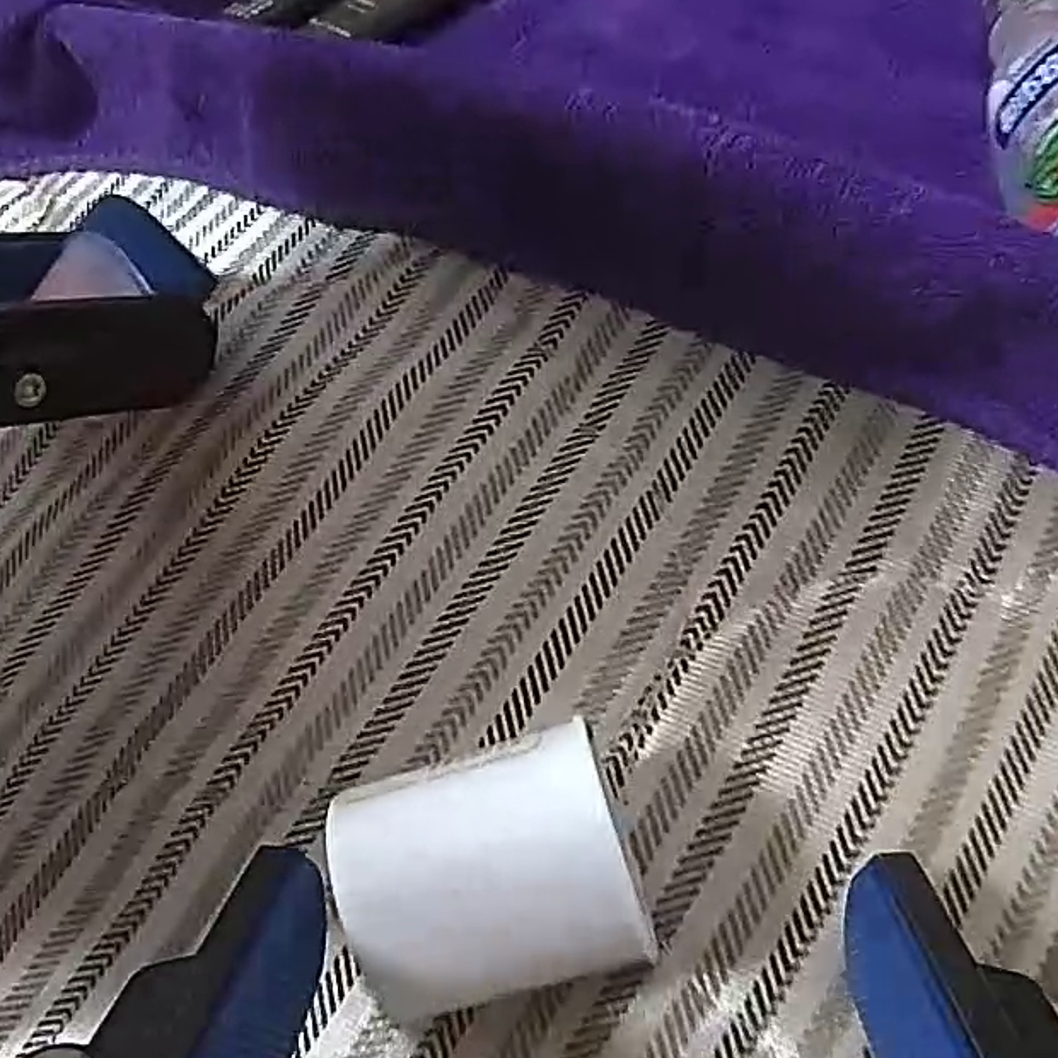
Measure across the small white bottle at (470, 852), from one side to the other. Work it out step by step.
Real size ~ 2.7 cm
Edges: (443, 766), (516, 997)
Size in pixels = sqrt((516 - 443)**2 + (997 - 766)**2) = 242 px
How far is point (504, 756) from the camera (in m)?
0.112
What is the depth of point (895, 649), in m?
0.138
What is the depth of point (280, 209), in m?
0.198
